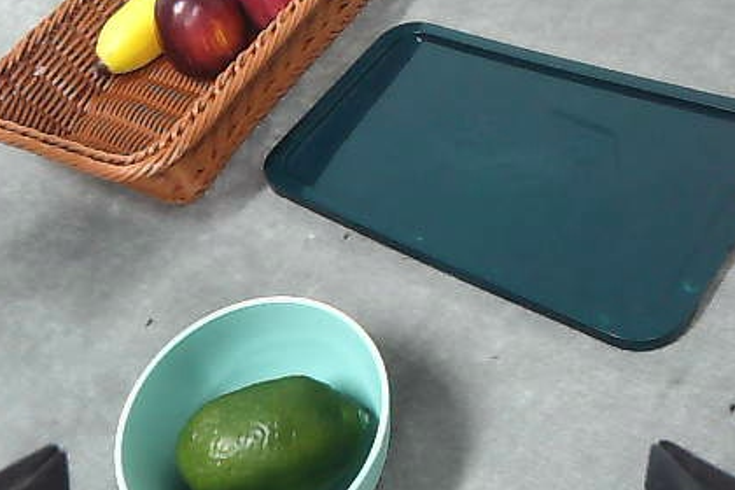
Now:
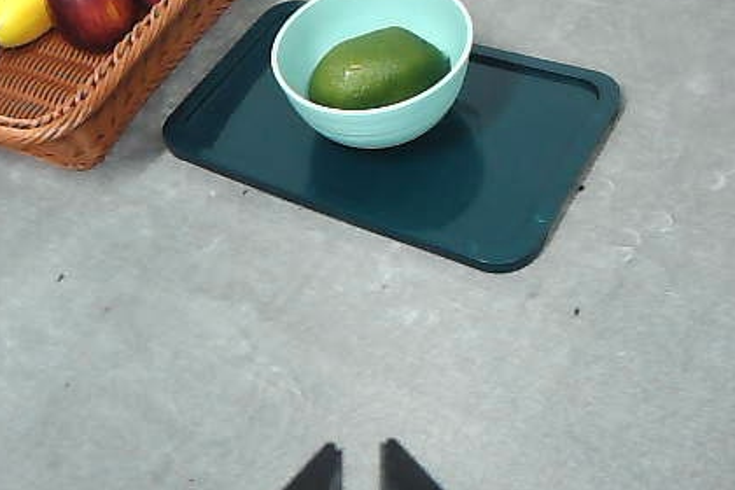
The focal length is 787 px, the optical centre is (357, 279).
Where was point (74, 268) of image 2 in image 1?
[163, 313]
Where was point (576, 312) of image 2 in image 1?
[732, 408]
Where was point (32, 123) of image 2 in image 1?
[127, 159]
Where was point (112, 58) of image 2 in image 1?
[213, 90]
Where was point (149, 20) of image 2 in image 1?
[255, 48]
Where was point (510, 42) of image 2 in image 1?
[660, 70]
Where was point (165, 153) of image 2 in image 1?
[266, 189]
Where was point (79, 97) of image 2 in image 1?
[176, 132]
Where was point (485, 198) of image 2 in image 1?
[621, 257]
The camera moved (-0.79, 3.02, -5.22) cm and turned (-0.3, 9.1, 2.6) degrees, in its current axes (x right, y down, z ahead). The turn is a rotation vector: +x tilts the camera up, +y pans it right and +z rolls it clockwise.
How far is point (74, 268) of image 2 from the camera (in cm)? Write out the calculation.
Same point in image 1: (163, 313)
Lens distortion: small
Without the rotation = (163, 313) rotated by (0.3, -9.1, -2.6) degrees = (26, 323)
Disparity in y = 323 − 268 = 55 px
Pixels from centre = 323 − 279 = 44 px
Depth = (focal length × move down − pixels from centre × move ahead) ÷ disparity = (787 × 3.02 − 44 × (-5.22)) ÷ 55 = (2376.74 − (-229.68)) ÷ 55 = 2606.42 ÷ 55 = 47.4 cm
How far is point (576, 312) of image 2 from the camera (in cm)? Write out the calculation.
Same point in image 1: (732, 408)
Lens distortion: small
Without the rotation = (732, 408) rotated by (0.3, -9.1, -2.6) degrees = (593, 383)
Disparity in y = 383 − 312 = 71 px
Pixels from centre = 383 − 279 = 104 px
Depth = (focal length × move down − pixels from centre × move ahead) ÷ disparity = (787 × 3.02 − 104 × (-5.22)) ÷ 71 = (2376.74 − (-542.88)) ÷ 71 = 2919.62 ÷ 71 = 41.1 cm
